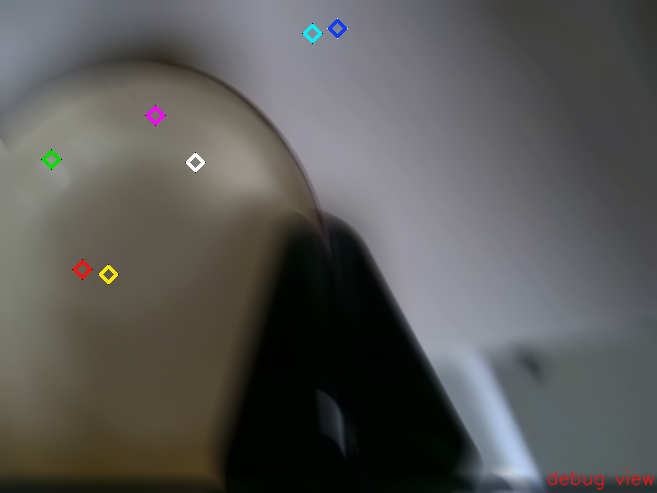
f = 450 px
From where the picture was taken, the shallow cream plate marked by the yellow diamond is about 18.9 cm away.
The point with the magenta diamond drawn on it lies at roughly 18.3 cm from the camera.
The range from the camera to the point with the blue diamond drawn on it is 21.3 cm.
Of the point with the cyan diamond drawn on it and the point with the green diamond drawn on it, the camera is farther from the point with the cyan diamond drawn on it.
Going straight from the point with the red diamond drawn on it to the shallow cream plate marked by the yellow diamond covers 1.2 cm.
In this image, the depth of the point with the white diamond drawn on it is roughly 18.7 cm.
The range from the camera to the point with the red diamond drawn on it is 18.8 cm.
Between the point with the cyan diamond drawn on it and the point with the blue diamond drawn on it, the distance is 1.2 cm.
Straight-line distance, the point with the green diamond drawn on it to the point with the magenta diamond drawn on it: 5.1 cm.
